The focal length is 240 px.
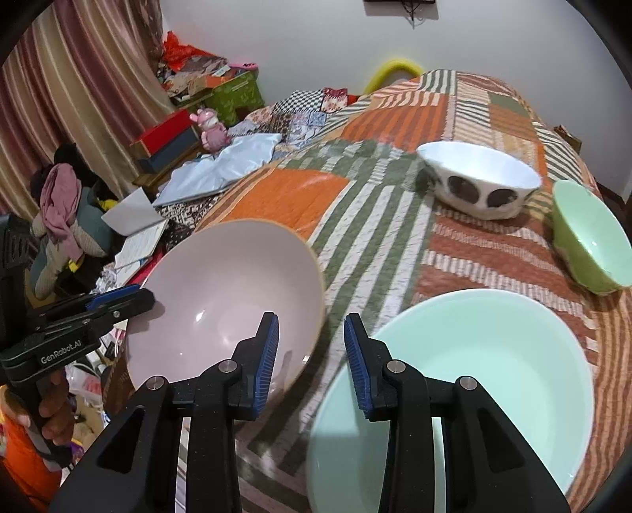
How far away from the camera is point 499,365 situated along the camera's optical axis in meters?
0.109

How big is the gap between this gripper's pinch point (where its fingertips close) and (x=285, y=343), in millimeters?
27

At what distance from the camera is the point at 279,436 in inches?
4.98

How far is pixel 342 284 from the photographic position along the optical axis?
0.188 metres

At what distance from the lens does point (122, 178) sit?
1136 mm

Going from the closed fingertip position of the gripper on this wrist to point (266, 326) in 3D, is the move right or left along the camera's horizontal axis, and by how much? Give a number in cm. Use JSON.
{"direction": "left", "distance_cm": 2.0}

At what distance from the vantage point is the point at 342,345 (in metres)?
0.157

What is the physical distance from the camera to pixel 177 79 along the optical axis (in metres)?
1.185

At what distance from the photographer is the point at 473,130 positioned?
0.322 m

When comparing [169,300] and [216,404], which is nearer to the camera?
[216,404]

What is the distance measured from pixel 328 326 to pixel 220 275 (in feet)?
0.292

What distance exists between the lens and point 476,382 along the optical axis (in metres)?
0.062

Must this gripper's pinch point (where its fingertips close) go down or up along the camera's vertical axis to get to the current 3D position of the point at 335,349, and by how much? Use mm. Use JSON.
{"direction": "down", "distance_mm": 22}

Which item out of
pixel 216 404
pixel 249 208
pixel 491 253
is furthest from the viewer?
pixel 249 208

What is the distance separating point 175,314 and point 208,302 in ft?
0.092

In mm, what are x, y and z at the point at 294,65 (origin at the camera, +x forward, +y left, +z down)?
(1238, 103, -1315)

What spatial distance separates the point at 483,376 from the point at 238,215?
0.917 feet

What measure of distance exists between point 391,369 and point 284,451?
102 mm

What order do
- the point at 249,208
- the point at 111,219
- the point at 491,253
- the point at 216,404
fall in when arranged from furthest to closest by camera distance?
the point at 111,219, the point at 249,208, the point at 491,253, the point at 216,404

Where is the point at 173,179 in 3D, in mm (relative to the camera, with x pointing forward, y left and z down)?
(735, 484, -294)

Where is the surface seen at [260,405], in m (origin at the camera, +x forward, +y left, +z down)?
(0.066, 0.015, 0.045)

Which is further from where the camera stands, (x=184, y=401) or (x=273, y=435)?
(x=273, y=435)

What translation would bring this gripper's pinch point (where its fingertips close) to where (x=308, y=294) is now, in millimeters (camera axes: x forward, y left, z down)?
(17, 2, -17)

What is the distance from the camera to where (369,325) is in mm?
159

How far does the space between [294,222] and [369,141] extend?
0.200 meters

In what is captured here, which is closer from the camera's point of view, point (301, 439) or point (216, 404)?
point (216, 404)

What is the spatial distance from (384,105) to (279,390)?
0.576m
